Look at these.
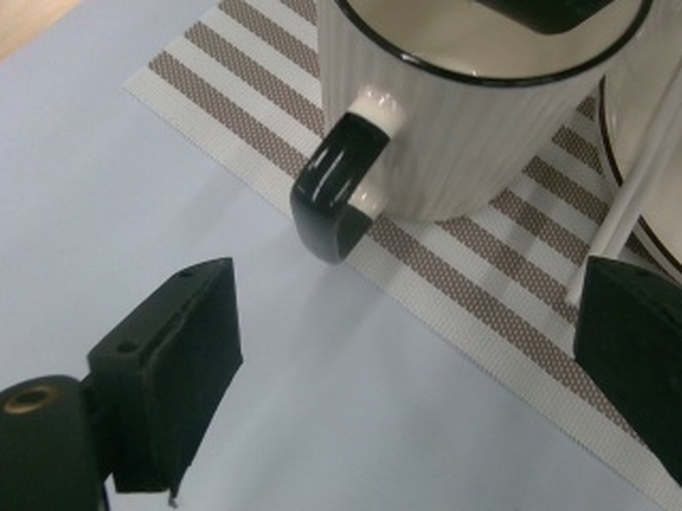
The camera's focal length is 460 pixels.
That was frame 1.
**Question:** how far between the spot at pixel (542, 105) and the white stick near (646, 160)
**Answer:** 8.4 centimetres

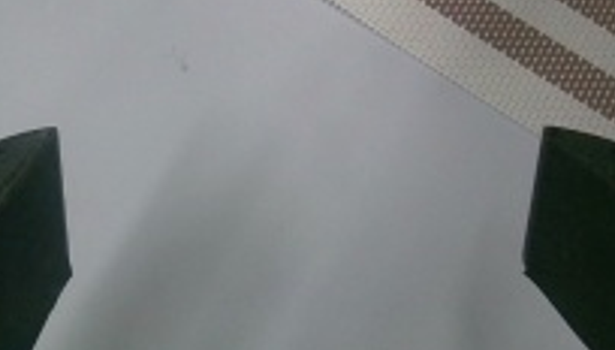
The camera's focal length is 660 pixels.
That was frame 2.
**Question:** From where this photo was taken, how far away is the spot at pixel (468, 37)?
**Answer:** 16.8 centimetres

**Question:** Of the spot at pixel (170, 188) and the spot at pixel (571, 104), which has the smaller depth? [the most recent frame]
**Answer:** The spot at pixel (170, 188)

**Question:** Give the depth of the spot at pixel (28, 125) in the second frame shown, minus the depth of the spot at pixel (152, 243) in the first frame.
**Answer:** -5.1 centimetres

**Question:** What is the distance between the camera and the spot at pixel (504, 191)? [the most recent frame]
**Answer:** 16.0 centimetres

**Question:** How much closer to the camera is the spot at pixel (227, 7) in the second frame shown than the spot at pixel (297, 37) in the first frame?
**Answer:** 6.4 centimetres

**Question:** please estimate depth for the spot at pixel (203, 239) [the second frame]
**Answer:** 14.3 centimetres

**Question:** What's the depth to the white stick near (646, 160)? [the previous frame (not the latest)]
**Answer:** 16.5 centimetres

